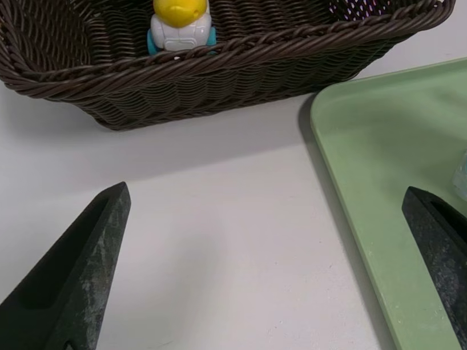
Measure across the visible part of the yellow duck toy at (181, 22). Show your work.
True size ≈ 4.9 cm
Edge pixels: (150, 27), (210, 19)
Apparent size = √((210 - 150)² + (27 - 19)²) = 61 px
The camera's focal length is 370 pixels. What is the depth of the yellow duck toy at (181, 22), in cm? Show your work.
Distance from the camera = focal length · true size / apparent size = 370 · 4.9 / 61 = 29.7 cm
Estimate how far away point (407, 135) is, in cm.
30.7
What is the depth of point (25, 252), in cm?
27.3
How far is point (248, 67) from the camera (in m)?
0.239
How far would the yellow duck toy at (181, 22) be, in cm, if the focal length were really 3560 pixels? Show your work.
Distance from the camera = focal length · true size / apparent size = 3560 · 4.9 / 61 = 286.0 cm
